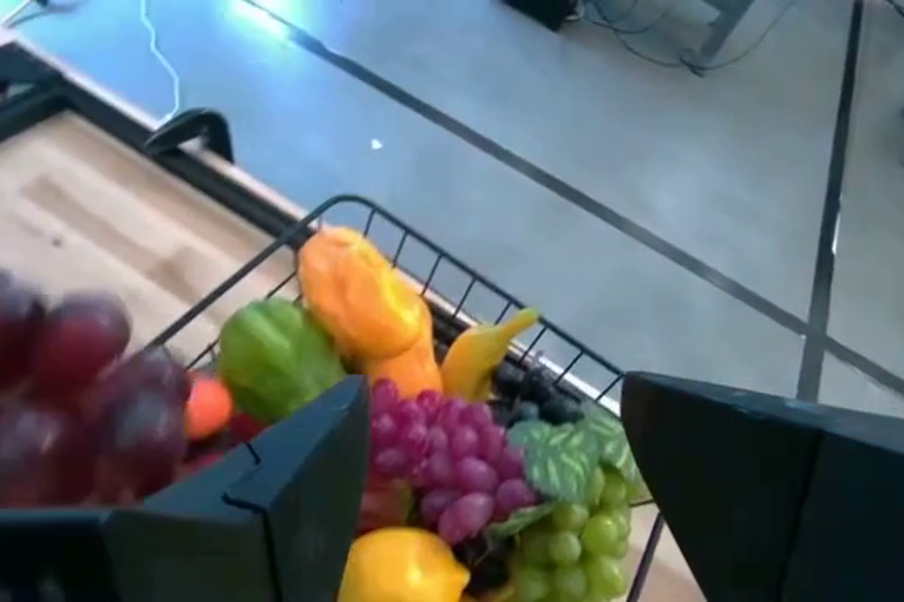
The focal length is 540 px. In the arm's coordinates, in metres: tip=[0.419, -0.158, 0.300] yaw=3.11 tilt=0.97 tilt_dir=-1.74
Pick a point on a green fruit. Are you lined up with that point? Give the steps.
Green fruit: pixel (600, 535)
Spot straight below the gripper: (392, 555)
Error right in the picture ≈ 0.106 m
Error up in the picture ≈ 0.011 m
Picture right, in the arm's axes = (cos(yaw), sin(yaw)) = (cos(3.11), sin(3.11)) = (-1.000, 0.032)
Picture up, in the arm's axes = (-sin(yaw), cos(yaw)) = (-0.032, -1.000)
Move = error right * picture right + error up * picture up = 0.106 * (-1.000, 0.032) + 0.011 * (-0.032, -1.000) = (-0.106, -0.008) m
Goal = tip + move = (0.419, -0.158) + (-0.106, -0.008) = (0.313, -0.166) m
Distance to move = sqrt((-0.106)^2 + (-0.008)^2) = 0.106 m
Lined up (within 0.02 m)? 0.106 >= 0.02, so no
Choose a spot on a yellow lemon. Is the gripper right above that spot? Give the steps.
Yellow lemon: pixel (402, 569)
Spot straight below the gripper: (392, 555)
Error right in the picture ≈ 0.005 m
Error up in the picture ≈ -0.006 m
Picture right, in the arm's axes = (cos(yaw), sin(yaw)) = (cos(3.11), sin(3.11)) = (-1.000, 0.032)
Picture up, in the arm's axes = (-sin(yaw), cos(yaw)) = (-0.032, -1.000)
Move = error right * picture right + error up * picture up = 0.005 * (-1.000, 0.032) + (-0.006) * (-0.032, -1.000) = (-0.005, 0.006) m
Goal = tip + move = (0.419, -0.158) + (-0.005, 0.006) = (0.414, -0.152) m
Distance to move = sqrt((-0.005)^2 + 0.006^2) = 0.008 m
Lined up (within 0.02 m)? 0.008 < 0.02, so yes
